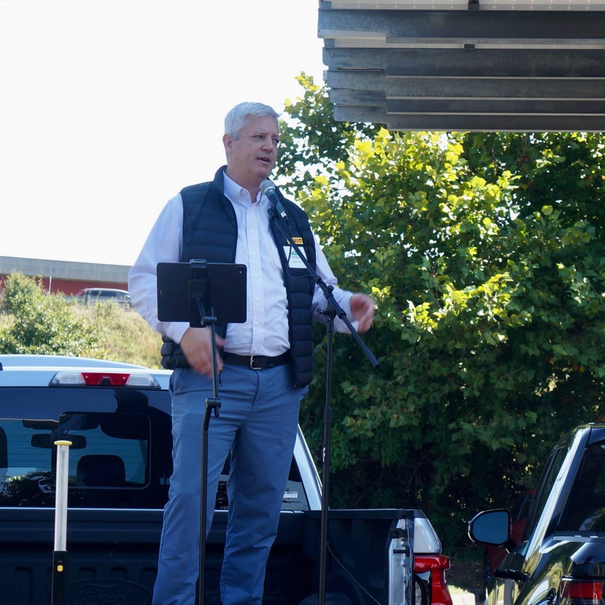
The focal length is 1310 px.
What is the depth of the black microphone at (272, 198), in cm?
464.1
